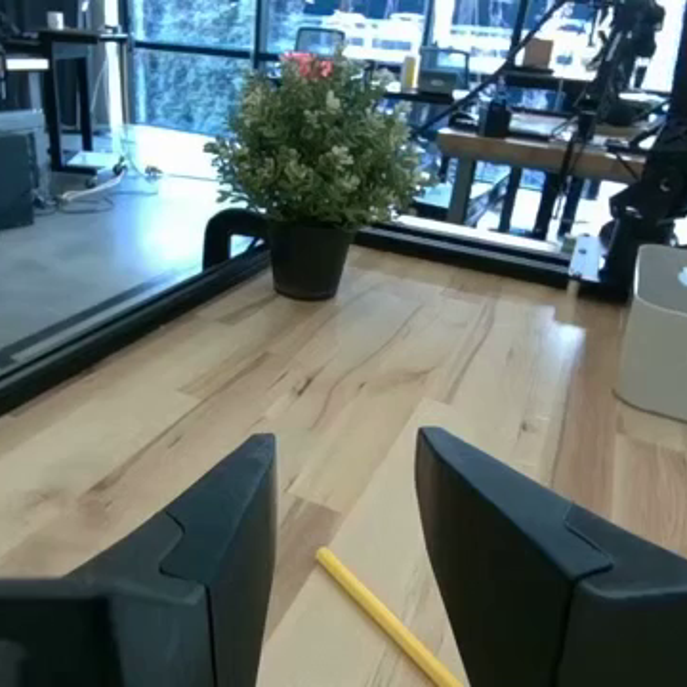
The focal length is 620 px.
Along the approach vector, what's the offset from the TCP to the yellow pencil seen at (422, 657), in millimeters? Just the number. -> 105
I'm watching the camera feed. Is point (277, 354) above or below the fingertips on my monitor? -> above
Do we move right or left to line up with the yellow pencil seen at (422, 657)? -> right
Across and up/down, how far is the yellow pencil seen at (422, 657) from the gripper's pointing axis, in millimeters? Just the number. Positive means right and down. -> 47, 157
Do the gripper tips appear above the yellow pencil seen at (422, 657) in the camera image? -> yes
